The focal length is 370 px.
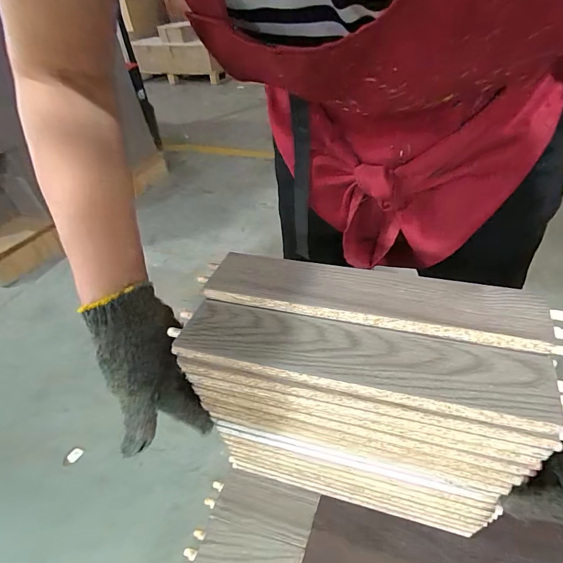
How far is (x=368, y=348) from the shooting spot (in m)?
0.279

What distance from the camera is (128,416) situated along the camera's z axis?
12.59 inches

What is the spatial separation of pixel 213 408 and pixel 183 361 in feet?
0.270

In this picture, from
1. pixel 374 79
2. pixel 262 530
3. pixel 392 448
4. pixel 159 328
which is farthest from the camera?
pixel 262 530

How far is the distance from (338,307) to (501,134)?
0.905ft

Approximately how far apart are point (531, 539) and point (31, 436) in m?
1.507

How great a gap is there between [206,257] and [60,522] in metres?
1.385

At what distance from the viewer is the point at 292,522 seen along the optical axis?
42.8cm

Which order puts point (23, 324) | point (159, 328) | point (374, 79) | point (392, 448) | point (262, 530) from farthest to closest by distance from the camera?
point (23, 324)
point (262, 530)
point (159, 328)
point (392, 448)
point (374, 79)

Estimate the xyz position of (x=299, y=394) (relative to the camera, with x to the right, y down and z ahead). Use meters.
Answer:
(0.016, 0.089, 0.286)

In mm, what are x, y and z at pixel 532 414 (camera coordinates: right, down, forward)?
(165, 88, 220)

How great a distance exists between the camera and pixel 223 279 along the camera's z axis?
1.151ft

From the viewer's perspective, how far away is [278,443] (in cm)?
37.9

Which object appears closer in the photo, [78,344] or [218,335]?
[218,335]

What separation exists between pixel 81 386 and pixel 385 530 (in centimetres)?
152.2

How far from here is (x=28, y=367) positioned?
5.090 feet

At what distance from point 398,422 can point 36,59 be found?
400 mm

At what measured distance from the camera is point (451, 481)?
31.2cm

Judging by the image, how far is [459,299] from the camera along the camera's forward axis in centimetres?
28.6

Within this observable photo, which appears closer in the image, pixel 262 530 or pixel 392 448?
pixel 392 448

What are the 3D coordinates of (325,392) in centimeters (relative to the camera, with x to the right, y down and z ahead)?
(3.4, 8.4, 27.3)

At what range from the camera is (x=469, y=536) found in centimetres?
37.7

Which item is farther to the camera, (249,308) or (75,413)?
(75,413)
